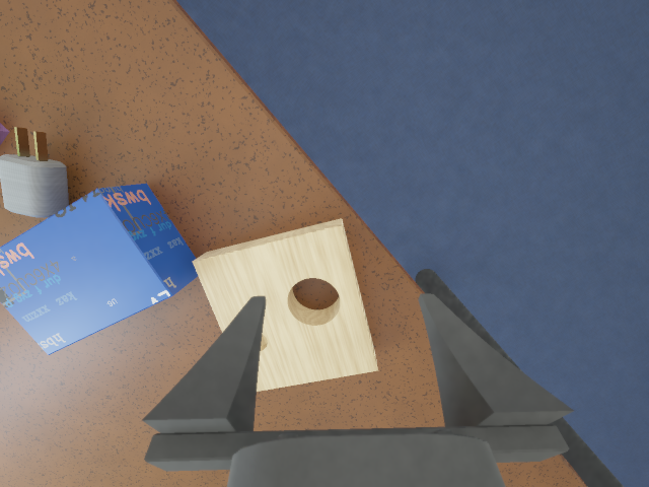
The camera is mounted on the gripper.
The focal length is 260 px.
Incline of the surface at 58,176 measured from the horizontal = 89°
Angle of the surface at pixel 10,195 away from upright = 88°
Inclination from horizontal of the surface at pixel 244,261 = 0°
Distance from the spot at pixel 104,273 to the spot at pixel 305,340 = 14.1 cm
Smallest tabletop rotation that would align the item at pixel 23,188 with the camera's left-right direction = 78°
